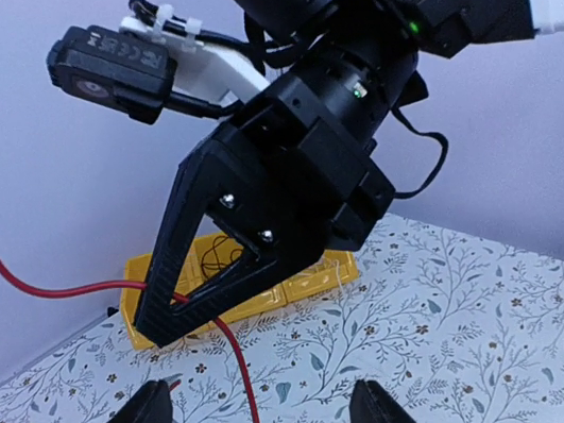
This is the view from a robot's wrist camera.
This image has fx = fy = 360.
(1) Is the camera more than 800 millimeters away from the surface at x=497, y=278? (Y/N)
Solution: N
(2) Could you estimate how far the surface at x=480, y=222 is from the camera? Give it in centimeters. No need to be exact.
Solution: approx. 66 centimeters
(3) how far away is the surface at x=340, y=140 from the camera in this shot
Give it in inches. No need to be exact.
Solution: approx. 5 inches
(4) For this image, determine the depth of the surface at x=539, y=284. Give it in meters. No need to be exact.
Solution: approx. 0.48 meters
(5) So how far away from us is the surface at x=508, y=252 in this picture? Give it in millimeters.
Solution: approx. 565 millimeters
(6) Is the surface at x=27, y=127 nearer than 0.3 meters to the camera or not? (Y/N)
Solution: N
